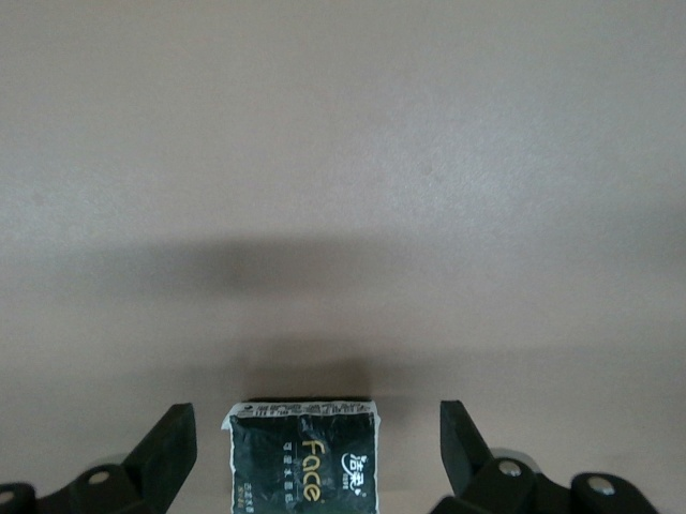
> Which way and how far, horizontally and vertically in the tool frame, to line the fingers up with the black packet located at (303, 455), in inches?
Left 0.3 inches, down 1.3 inches.
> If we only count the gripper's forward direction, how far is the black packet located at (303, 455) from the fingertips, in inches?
0.9 inches.
